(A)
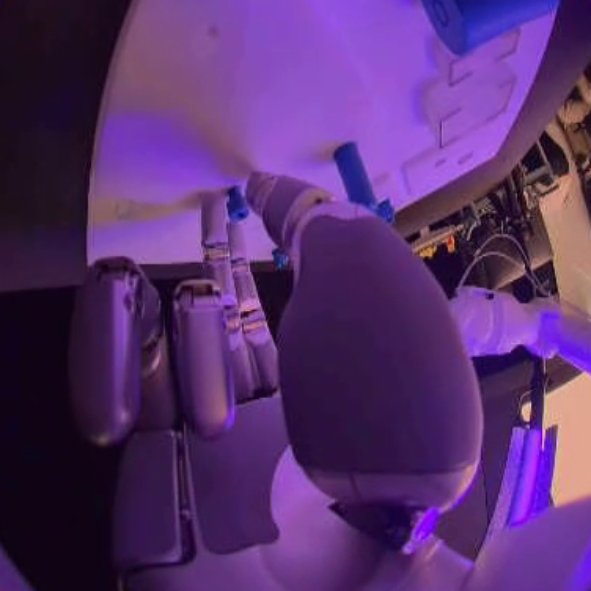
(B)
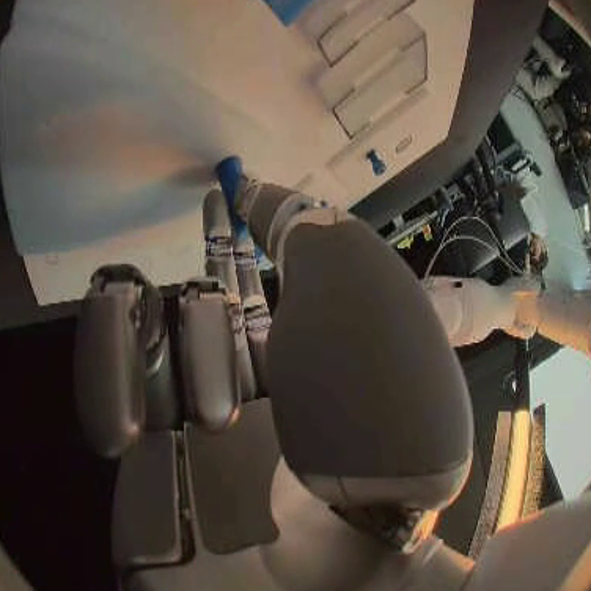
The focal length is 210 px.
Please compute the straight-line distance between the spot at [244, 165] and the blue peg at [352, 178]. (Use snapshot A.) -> 6.8 cm.
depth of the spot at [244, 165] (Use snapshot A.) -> 12.0 cm.
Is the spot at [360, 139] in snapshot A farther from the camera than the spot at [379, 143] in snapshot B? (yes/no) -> No.
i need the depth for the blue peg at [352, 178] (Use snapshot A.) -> 11.5 cm.
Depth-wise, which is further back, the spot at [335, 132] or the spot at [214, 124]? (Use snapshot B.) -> The spot at [335, 132].
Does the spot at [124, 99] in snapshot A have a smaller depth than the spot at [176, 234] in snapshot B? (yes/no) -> Yes.
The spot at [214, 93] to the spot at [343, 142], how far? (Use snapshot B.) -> 12.0 cm.
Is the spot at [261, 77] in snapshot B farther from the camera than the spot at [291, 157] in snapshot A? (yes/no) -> No.
